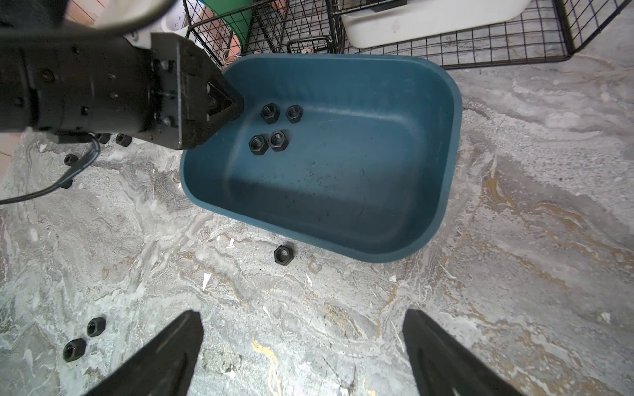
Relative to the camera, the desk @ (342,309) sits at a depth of 21.3 cm.
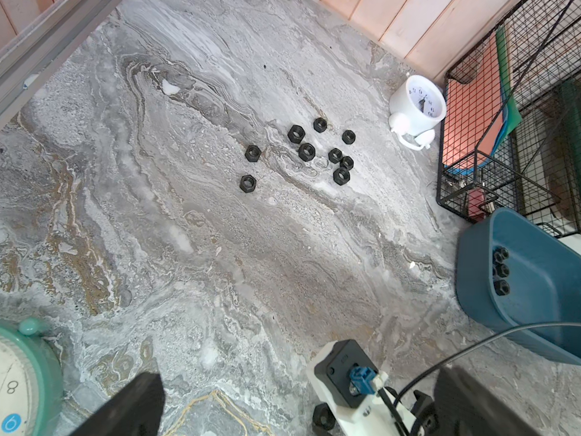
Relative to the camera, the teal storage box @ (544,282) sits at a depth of 48.2 cm.
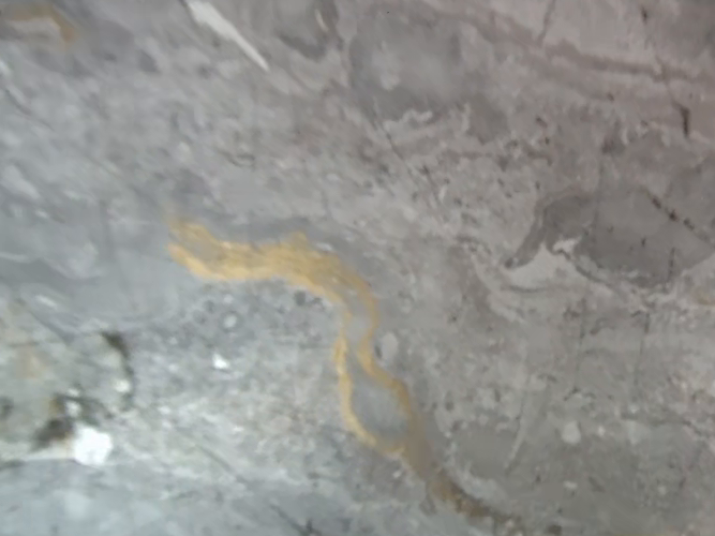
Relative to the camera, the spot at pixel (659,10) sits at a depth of 10.0 cm.
